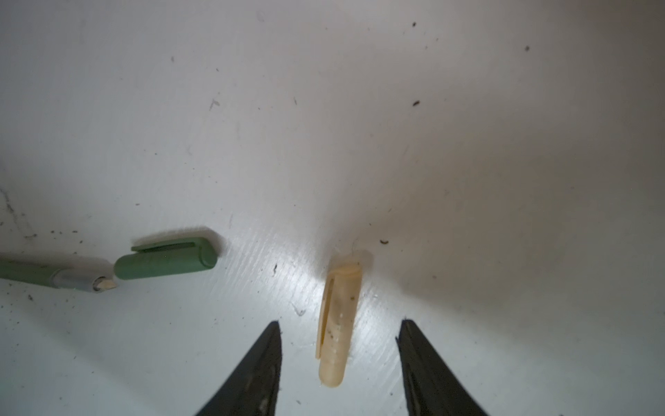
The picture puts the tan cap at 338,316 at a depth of eleven centimetres.
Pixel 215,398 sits six centimetres from the camera.
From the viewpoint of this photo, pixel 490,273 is ten centimetres away.
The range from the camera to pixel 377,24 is nine centimetres.
